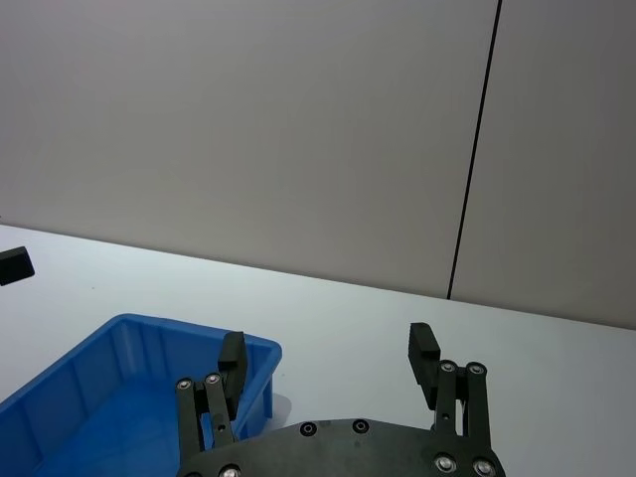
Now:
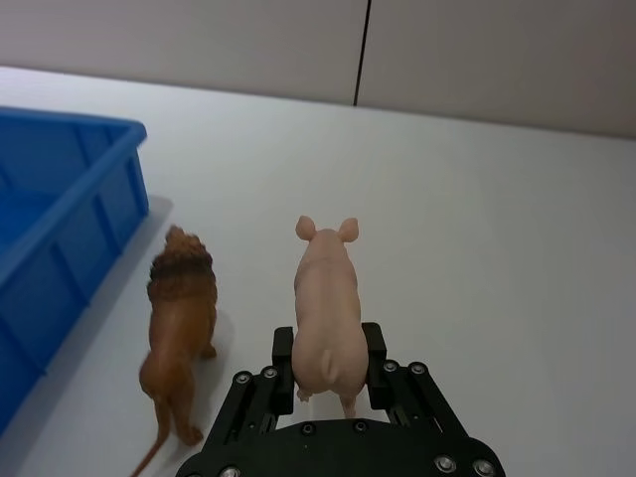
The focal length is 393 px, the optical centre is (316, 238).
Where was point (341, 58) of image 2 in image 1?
[436, 258]
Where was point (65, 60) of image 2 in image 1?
[208, 248]
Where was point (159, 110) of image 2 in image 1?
[278, 299]
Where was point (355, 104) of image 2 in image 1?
[449, 297]
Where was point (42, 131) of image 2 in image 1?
[203, 343]
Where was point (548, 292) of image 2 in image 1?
out of view
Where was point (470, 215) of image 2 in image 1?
[578, 441]
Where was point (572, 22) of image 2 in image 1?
out of view
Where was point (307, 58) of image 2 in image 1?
[406, 256]
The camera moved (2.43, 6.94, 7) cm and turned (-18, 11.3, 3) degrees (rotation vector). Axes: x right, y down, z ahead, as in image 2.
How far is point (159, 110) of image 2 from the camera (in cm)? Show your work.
In image 1: (278, 299)
Lens distortion: small
With the camera's turn undone = (278, 299) rotated by (18, -11.3, -3) degrees = (197, 178)
Parallax in y = 178 − 110 = 68 px
Pixels from centre = 178 − 238 = -60 px
Depth = (focal length × move down − pixels from centre × move ahead) / parallax = (393 × 6.94 − (-60) × 7) / 68 = (2727.42 − (-420)) / 68 = 3147.42 / 68 = 46.3 cm
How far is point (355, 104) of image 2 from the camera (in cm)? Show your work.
In image 1: (449, 297)
Lens distortion: small
With the camera's turn undone = (449, 297) rotated by (18, -11.3, -3) degrees = (366, 167)
Parallax in y = 167 − 104 = 63 px
Pixels from centre = 167 − 238 = -71 px
Depth = (focal length × move down − pixels from centre × move ahead) / parallax = (393 × 6.94 − (-71) × 7) / 63 = (2727.42 − (-497)) / 63 = 3224.42 / 63 = 51.2 cm
